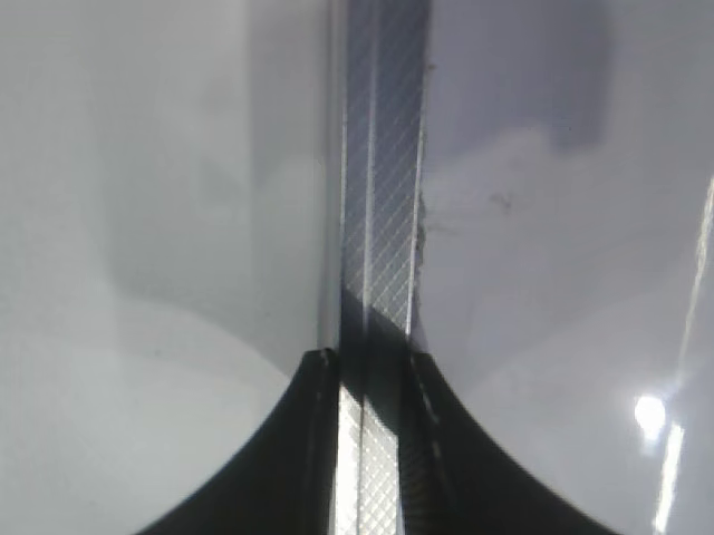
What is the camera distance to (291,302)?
114mm

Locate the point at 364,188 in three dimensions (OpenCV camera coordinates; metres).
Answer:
(0.001, -0.012, 0.105)

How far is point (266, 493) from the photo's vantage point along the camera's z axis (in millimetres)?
70

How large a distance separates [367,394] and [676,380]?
2.81 inches

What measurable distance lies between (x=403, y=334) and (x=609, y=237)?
47 millimetres

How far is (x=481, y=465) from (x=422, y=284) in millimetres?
43

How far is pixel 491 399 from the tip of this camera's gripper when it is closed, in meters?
0.028

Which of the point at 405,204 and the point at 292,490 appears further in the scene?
the point at 405,204

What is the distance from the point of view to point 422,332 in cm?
11.6

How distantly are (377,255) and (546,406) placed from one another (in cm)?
5.4

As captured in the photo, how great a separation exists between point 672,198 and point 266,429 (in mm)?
91

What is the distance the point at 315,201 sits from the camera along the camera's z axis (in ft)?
0.347

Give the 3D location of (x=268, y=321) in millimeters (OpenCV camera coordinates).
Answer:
(-19, 15, 115)

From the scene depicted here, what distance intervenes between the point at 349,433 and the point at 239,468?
0.045 meters

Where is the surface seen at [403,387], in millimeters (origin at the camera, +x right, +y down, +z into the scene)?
(9, 27, 106)

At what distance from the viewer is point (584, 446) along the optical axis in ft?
0.421

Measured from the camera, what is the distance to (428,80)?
101 mm

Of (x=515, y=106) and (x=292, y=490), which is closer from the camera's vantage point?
(x=292, y=490)

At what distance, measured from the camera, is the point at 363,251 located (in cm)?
10.8

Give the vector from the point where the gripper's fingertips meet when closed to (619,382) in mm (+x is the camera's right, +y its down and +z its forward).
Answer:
(57, -1, 5)

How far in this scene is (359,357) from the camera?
0.113 m

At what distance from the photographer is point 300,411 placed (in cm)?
9.2

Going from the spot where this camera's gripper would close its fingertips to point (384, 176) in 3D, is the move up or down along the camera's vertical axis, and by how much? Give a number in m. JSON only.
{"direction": "up", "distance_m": 0.046}

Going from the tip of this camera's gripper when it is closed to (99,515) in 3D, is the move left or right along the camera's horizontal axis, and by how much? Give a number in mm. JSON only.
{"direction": "left", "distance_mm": 61}

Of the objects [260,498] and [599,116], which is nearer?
[260,498]
